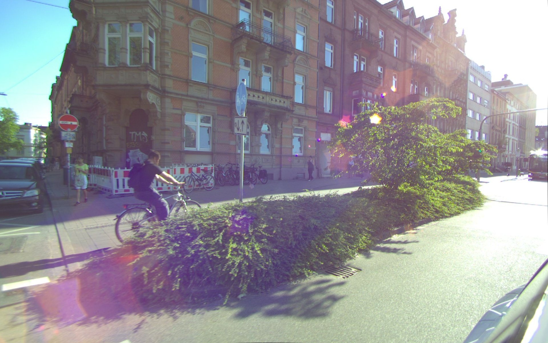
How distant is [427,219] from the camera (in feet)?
24.7

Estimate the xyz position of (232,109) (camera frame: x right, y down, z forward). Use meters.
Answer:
(-2.25, -3.38, 16.93)

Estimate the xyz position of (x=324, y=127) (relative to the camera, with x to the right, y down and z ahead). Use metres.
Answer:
(4.37, -3.12, 22.64)

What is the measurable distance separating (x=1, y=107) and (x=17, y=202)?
3649 inches

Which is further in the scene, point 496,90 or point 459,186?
point 496,90

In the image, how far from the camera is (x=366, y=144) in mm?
10399

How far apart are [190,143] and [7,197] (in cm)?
891

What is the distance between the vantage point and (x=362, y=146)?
9771 millimetres

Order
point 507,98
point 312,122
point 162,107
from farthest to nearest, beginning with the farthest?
point 507,98 → point 312,122 → point 162,107

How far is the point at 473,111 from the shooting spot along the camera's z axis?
4685 centimetres

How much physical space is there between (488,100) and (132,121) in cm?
6050

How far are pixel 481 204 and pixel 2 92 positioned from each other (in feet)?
133

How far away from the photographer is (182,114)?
49.3 feet

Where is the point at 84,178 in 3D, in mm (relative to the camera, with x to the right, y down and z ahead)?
(-6337, 344, 9637)

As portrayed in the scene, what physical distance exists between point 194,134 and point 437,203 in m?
12.3

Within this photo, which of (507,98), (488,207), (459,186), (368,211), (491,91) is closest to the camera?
(368,211)

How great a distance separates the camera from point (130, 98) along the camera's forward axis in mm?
14546

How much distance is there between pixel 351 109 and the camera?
24352mm

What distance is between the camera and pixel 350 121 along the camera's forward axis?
9.74 metres

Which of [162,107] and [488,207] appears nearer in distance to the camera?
[488,207]

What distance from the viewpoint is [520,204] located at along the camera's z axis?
10.8 metres

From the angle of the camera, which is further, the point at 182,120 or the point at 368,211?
the point at 182,120

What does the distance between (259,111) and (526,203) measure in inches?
538
